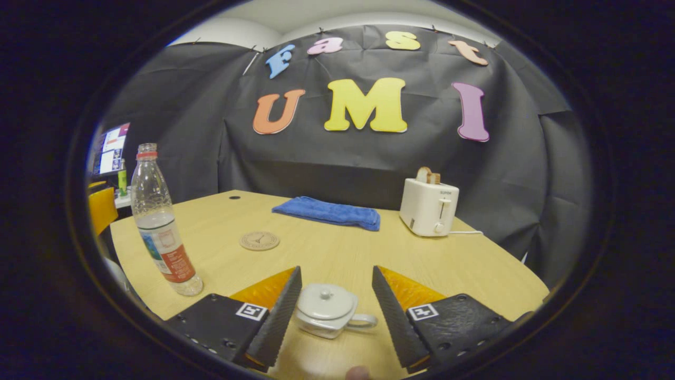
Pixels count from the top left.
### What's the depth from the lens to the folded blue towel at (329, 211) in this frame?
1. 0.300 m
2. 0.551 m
2.

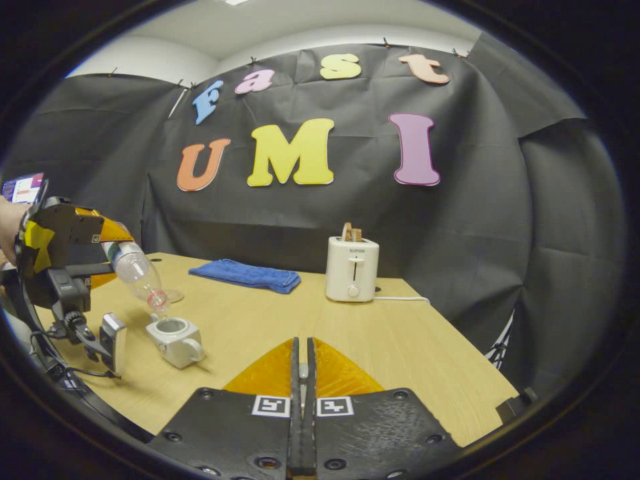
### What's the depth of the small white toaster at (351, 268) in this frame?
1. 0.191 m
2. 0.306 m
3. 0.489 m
3.

